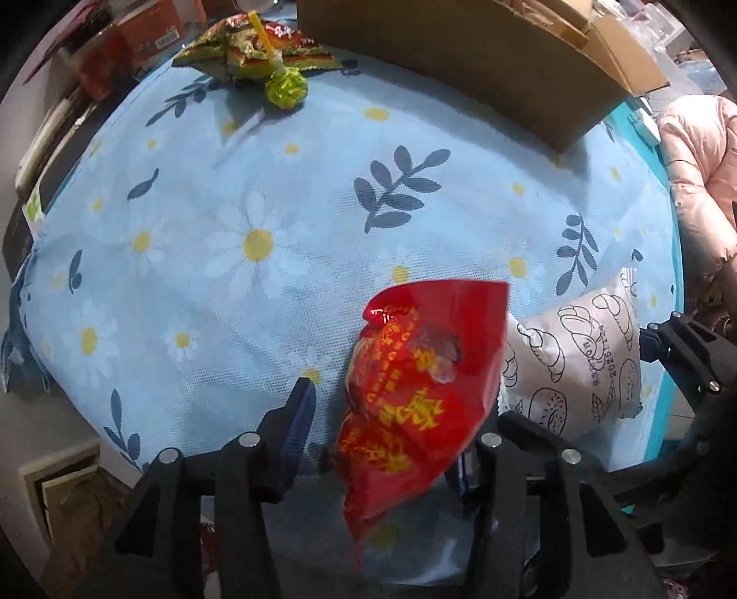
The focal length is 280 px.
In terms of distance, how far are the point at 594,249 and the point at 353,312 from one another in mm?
172

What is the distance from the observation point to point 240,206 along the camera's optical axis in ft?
0.409

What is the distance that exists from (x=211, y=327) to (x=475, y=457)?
11.9cm

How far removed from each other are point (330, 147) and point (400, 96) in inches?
2.60

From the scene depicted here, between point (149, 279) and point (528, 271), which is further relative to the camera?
point (528, 271)

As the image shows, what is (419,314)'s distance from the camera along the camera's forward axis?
3.37 inches

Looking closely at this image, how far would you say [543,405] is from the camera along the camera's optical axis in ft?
0.334

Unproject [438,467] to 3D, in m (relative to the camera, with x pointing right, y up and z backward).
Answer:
(0.019, -0.041, -0.065)

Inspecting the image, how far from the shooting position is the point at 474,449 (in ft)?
0.246

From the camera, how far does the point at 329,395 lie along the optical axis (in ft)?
0.391

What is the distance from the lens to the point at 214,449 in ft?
0.357

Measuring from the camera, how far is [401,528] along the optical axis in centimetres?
11.4

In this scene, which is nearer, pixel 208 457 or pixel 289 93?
pixel 208 457

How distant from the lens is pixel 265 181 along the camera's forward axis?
0.128 metres

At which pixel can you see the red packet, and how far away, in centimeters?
(414, 391), 7.5 centimeters

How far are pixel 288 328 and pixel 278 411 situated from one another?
40 mm

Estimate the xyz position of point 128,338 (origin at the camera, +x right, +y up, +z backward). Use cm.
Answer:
(-12.6, -1.4, -10.9)

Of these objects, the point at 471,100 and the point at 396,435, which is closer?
the point at 396,435
